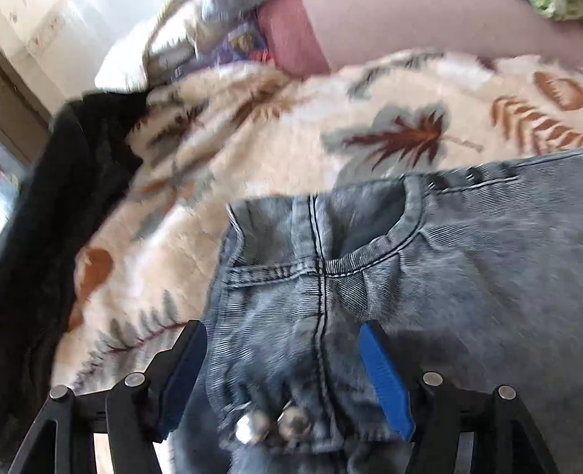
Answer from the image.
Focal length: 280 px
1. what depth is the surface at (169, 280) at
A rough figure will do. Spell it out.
twenty-one centimetres
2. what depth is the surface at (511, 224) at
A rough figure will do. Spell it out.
fourteen centimetres
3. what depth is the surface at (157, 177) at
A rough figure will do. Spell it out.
thirty-one centimetres
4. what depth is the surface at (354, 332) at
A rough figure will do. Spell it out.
twelve centimetres
